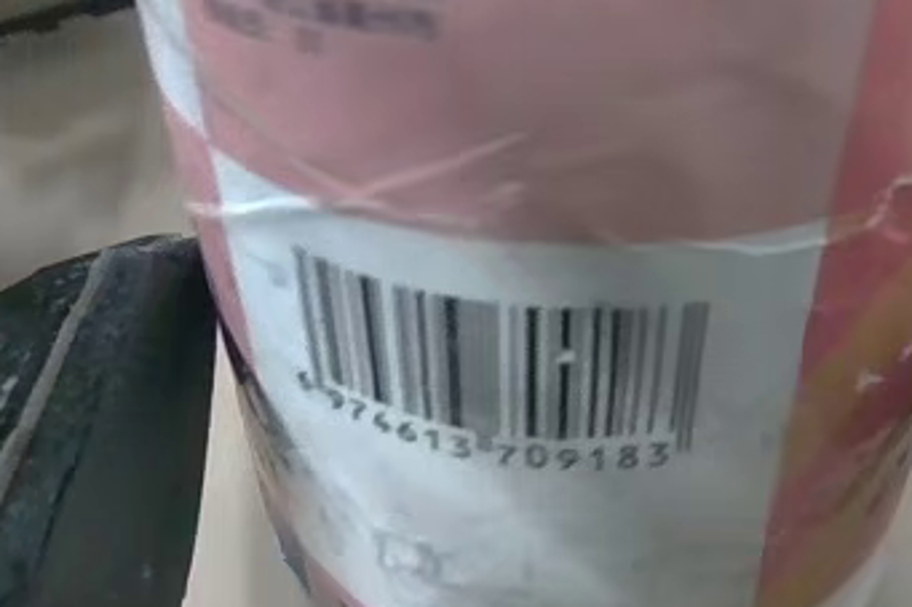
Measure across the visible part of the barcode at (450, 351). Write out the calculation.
Physical size ≈ 2.4 cm
Opposite edges: (306, 332), (698, 384)
Apparent size = √((698 - 306)² + (384 - 332)²) = 395 px
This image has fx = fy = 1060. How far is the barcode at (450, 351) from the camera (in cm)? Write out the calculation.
Depth = focal length × physical size / apparent size = 1060 × 2.4 / 395 = 6.4 cm
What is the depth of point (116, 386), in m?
0.068
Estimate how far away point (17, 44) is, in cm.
18.4
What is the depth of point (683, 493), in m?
0.067
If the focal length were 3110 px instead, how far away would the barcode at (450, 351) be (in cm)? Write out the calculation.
Depth = focal length × physical size / apparent size = 3110 × 2.4 / 395 = 18.9 cm
